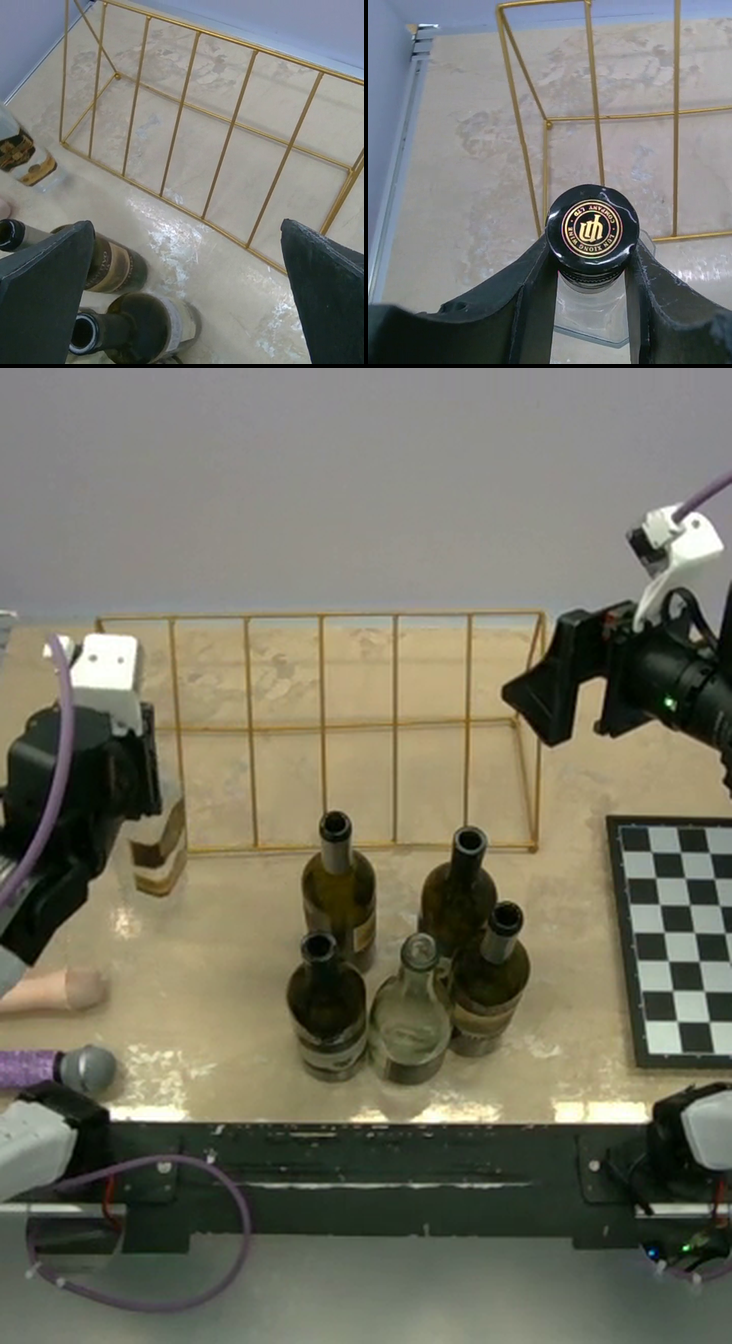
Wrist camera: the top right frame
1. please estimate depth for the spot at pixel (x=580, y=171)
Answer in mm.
467
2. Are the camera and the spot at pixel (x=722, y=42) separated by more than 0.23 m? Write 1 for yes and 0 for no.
1
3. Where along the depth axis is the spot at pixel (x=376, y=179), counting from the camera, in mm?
551
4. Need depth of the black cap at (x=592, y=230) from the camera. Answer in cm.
9.2
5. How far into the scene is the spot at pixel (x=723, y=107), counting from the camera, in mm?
451
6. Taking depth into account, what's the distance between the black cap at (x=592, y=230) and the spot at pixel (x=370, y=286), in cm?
48.2
